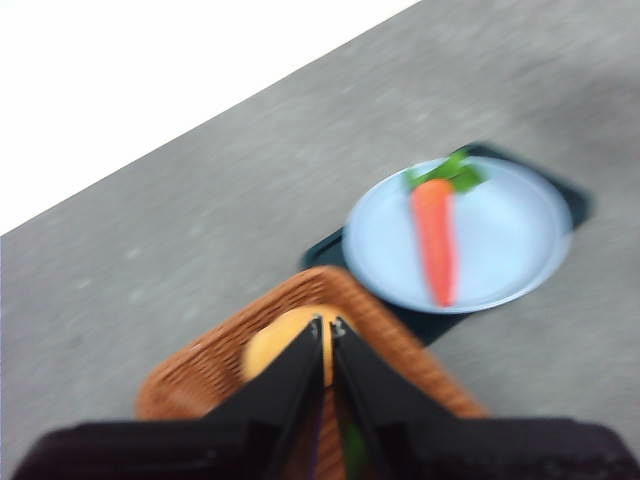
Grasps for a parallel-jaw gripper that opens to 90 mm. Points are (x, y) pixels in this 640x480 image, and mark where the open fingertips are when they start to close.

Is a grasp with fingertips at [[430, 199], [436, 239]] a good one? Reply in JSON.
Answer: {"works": false, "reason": "too_narrow"}

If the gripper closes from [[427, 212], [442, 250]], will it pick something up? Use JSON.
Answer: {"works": false, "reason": "too_narrow"}

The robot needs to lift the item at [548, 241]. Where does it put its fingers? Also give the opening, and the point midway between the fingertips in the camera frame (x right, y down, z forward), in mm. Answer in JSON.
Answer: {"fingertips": [[406, 232], [462, 229]], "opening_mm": 56, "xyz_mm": [111, -10, 474]}

